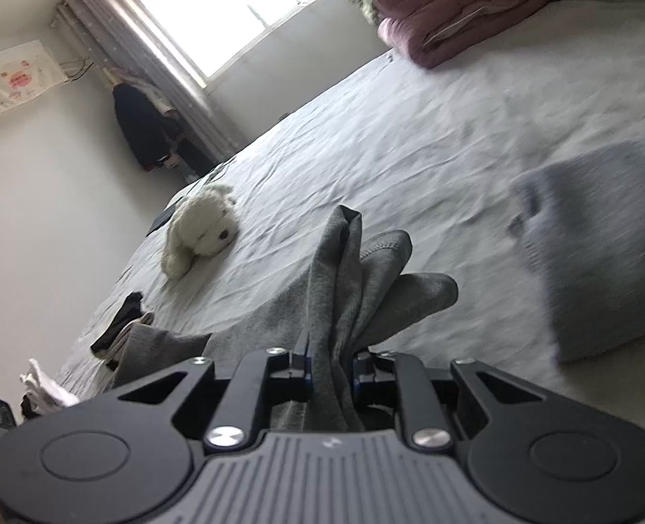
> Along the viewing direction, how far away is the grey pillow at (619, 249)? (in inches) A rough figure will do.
5
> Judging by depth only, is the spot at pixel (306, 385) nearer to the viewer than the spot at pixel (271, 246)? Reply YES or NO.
YES
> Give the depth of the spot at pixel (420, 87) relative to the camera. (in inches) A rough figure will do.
25
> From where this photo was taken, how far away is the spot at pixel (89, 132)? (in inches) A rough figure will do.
82
